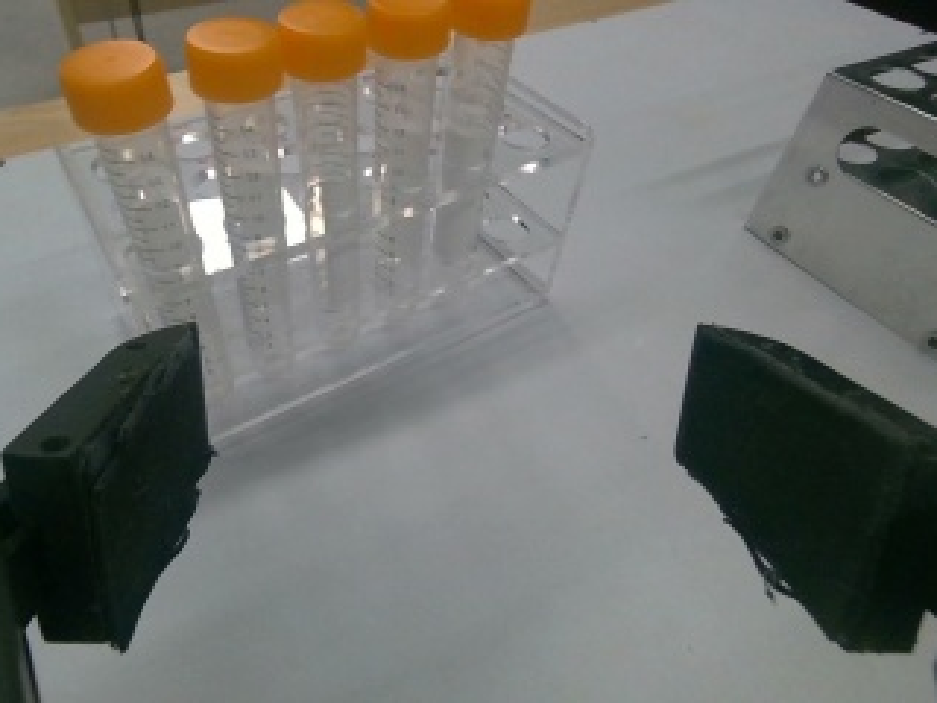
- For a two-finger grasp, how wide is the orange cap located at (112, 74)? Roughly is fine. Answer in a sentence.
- A grasp on the orange cap located at (112, 74) requires a jaw opening of about 2 centimeters.
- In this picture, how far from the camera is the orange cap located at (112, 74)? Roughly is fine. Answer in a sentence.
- Measured from the camera, the orange cap located at (112, 74) is 13 centimeters away.
